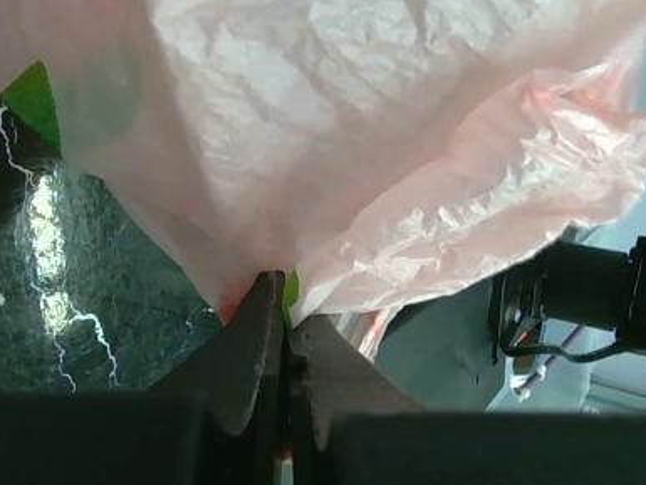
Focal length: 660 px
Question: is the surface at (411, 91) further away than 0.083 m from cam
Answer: yes

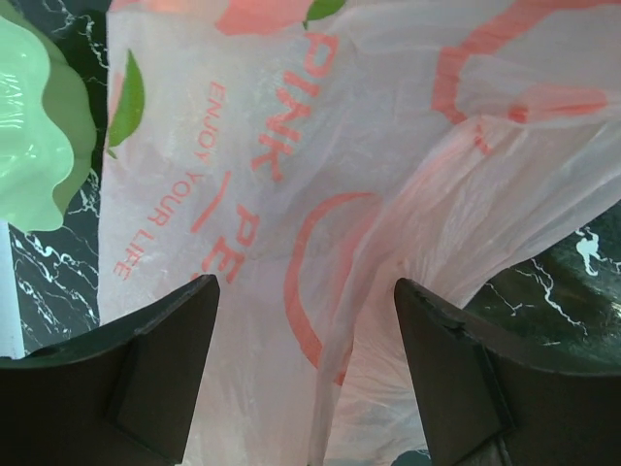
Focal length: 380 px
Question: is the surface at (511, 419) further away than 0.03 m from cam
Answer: yes

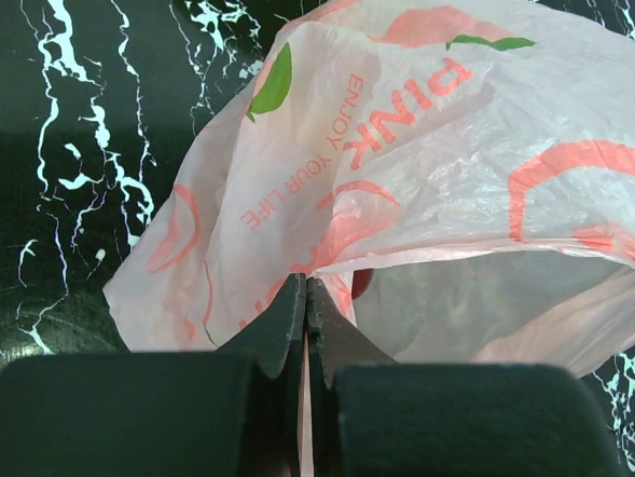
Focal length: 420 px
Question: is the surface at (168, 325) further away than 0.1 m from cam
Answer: yes

